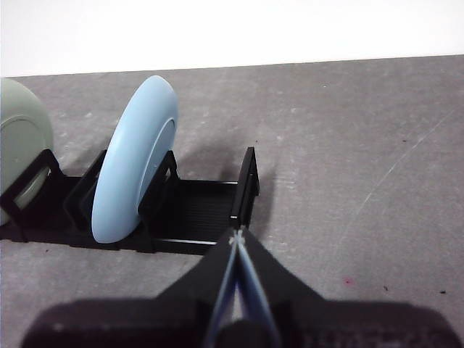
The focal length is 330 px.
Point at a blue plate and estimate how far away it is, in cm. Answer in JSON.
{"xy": [142, 139], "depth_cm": 30.2}
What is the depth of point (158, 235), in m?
0.404
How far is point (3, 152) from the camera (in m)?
0.397
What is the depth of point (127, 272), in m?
0.389
